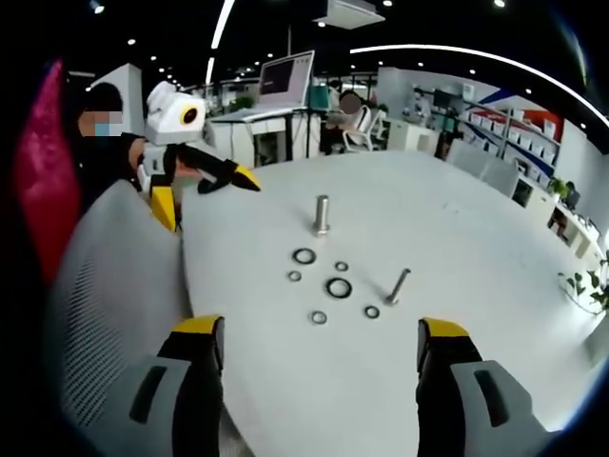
[request] how much further back is the spot at pixel (461,299) compared to the spot at pixel (377,369)
[reply] 0.063 m
[request] Does the spot at pixel (296,195) or the spot at pixel (335,347) sit farther from the camera?
[reply] The spot at pixel (296,195)
[request] camera to the spot at pixel (321,331) distance pls
[reply] 0.199 m
[request] Give the depth of the spot at pixel (345,220) relative to the camera.
[reply] 0.372 m
[request] distance from camera to the spot at pixel (251,202)?
[reply] 0.415 m
[request] Give the 3D distance separating the spot at pixel (251,202) and the spot at pixel (345,220).
[reply] 0.201 m
